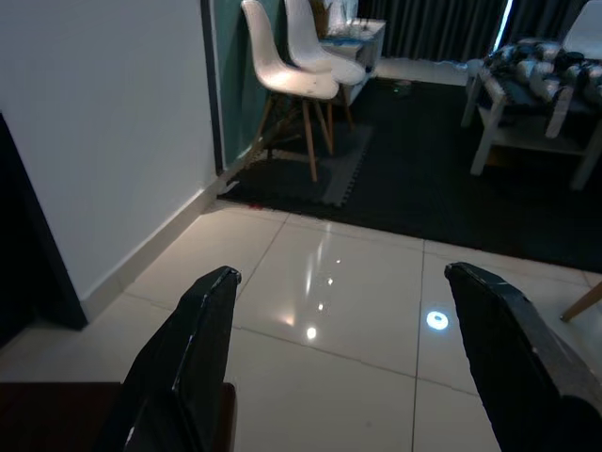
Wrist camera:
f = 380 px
Range to point (287, 420)? Spell it out.
Answer:
thirty-five inches
i need the depth for point (542, 382)
Spell it out.
Answer:
three inches
Depth of point (76, 309) from the viewer? Spell it out.
Answer:
forty inches
Checking: how far is point (131, 285) from my camera right now? Spell it out.
Answer:
forty-six inches
Work out how far point (220, 177) is from the camera's viewpoint. Spell it out.
Answer:
sixty-four inches
Estimate depth: point (156, 340). Spell it out.
Answer:
three inches
